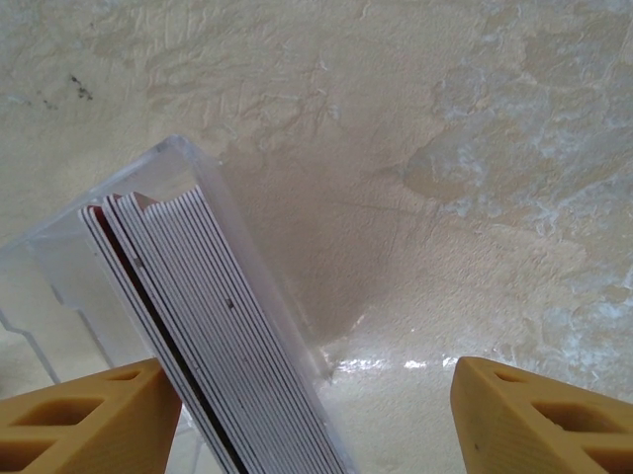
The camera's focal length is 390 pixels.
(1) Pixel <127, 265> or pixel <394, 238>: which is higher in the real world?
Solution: pixel <127, 265>
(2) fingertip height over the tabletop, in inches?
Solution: 2.5
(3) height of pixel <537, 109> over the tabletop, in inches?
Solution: 0.0
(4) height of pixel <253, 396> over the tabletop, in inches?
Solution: 3.1
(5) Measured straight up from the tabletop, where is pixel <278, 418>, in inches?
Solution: 3.1
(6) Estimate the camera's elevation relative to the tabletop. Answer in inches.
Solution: 5.7
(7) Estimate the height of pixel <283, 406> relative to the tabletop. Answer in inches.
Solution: 3.1
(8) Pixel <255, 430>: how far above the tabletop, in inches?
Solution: 3.1
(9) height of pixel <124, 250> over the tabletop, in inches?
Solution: 3.3
